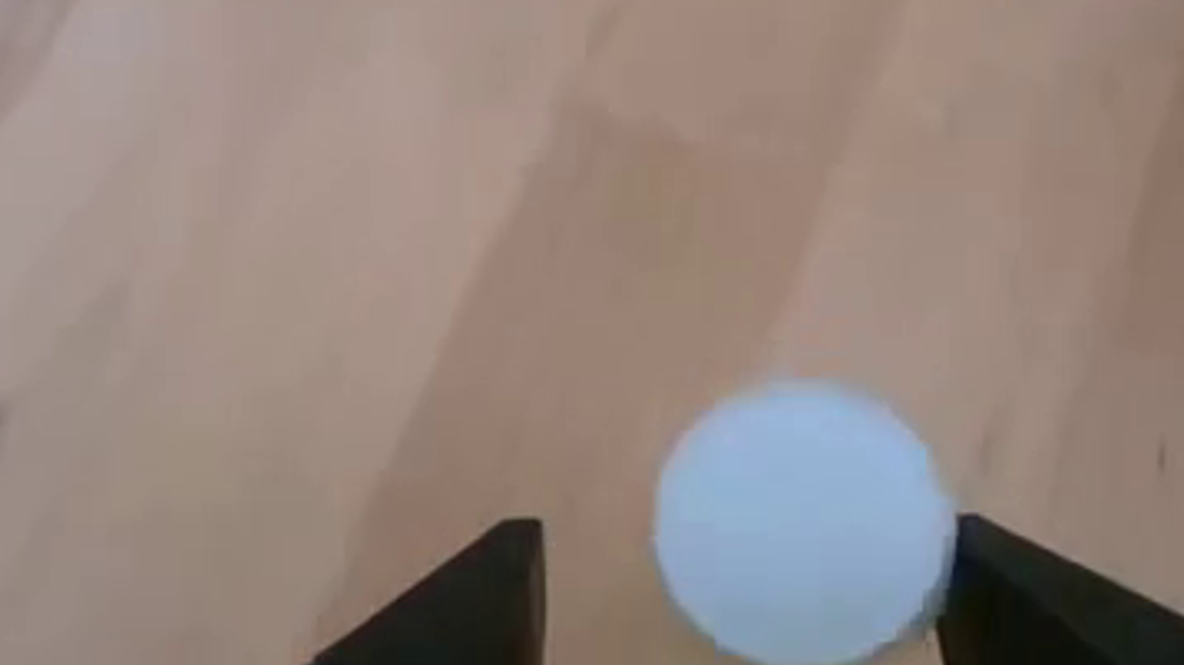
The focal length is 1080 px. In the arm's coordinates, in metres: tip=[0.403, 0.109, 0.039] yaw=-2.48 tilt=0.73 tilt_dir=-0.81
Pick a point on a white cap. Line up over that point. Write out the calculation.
White cap: pixel (802, 524)
Going straight down, the gripper lands at: (758, 575)
Gap right in the image: about 0.004 m
Gap up in the image: about 0.000 m
Image right, in the arm's axes = (cos(yaw), sin(yaw)) = (cos(-2.48), sin(-2.48)) = (-0.789, -0.614)
Image up, in the arm's axes = (-sin(yaw), cos(yaw)) = (0.614, -0.789)
Move = gap right * image right + gap up * image up = 0.004 * (-0.789, -0.614) + 0.000 * (0.614, -0.789) = (-0.003, -0.002) m
New position = tip + move = (0.403, 0.109) + (-0.003, -0.002) = (0.400, 0.107) m
Distance to move = sqrt((-0.003)^2 + (-0.002)^2) = 0.004 m
Already lined up (within 0.02 m)? 0.004 < 0.02, so yes
